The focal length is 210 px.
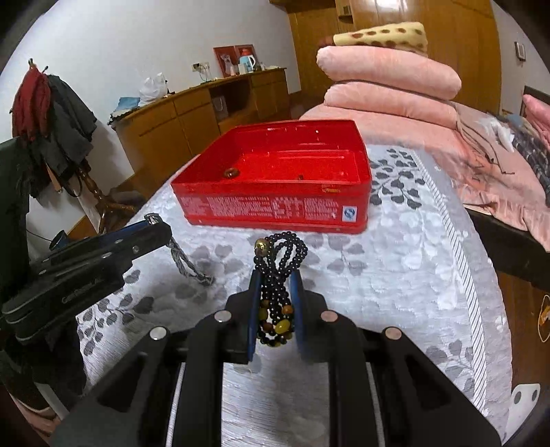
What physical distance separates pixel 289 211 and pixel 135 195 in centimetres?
165.5

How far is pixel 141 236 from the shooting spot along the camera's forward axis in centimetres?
12.2

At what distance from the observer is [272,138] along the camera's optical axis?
40.3 centimetres

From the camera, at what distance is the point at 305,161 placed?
0.37 metres

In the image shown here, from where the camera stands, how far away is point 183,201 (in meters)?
0.26

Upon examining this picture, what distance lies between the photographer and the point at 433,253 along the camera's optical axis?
0.19 m

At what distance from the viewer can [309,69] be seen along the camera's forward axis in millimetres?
3094

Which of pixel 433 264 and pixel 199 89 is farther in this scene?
pixel 199 89

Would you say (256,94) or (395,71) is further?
(256,94)

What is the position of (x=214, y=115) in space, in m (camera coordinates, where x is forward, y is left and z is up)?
(1.688, 0.557, 1.012)

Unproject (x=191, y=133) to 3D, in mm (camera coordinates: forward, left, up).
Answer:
(1562, 707, 780)

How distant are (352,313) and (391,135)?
26.67 inches

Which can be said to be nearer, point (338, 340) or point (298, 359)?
point (338, 340)

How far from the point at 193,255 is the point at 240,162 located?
240 millimetres

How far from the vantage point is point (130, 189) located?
5.258ft

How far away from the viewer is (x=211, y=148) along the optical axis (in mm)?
339

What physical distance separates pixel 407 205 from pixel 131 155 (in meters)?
1.93

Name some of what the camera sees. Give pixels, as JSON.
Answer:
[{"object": "black bead bracelet", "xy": [278, 275]}]
